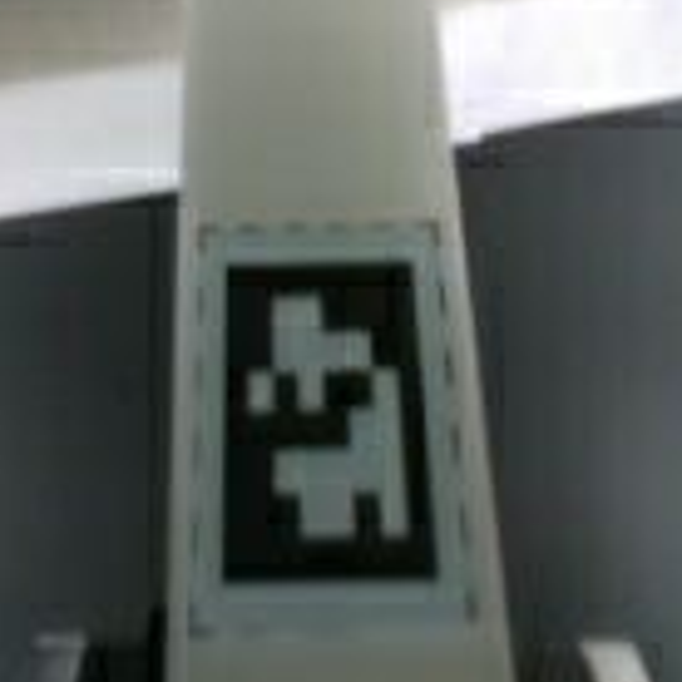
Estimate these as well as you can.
Prompt: In this photo, does point (664, 457) lie less than 200 millimetres from the point the shot was taken from? Answer in JSON.
Response: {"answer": false}

Prompt: Which one is less deep in the scene, point (37, 452) or point (76, 625)? Answer in JSON.
Response: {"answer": "point (37, 452)"}

Prompt: Give me the depth of point (511, 437). Measure in millimeters. Answer in JSON.
Response: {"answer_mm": 275}

Prompt: Which is at a greater distance from the camera, point (590, 259) or point (595, 491)? Answer in JSON.
Response: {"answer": "point (595, 491)"}

Prompt: Find the distance between point (639, 427) and the camera. Measure in millimeters. Answer in JSON.
Response: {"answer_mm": 281}

